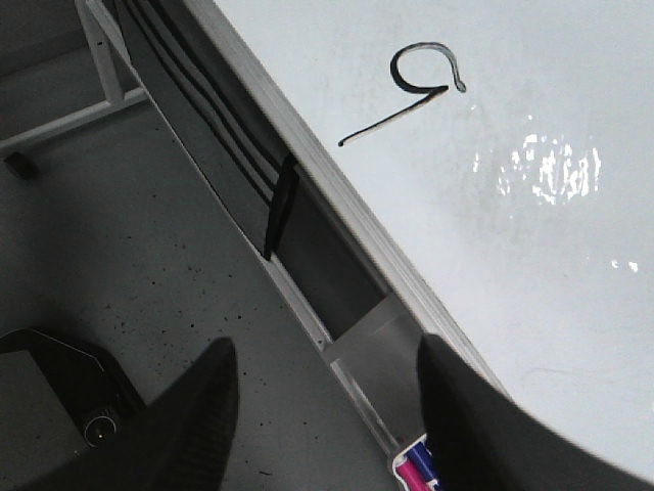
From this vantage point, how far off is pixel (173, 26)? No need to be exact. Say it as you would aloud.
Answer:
Five hundred twenty-nine millimetres
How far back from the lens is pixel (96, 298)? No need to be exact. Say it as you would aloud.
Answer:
One thousand seventy-seven millimetres
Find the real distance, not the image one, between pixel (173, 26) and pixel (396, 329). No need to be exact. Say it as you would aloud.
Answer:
Three hundred eighty-seven millimetres
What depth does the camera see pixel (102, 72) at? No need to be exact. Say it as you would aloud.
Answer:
One thousand sixty millimetres
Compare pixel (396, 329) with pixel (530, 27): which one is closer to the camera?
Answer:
Pixel (530, 27)
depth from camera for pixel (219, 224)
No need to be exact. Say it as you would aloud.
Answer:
One thousand one hundred ninety-one millimetres
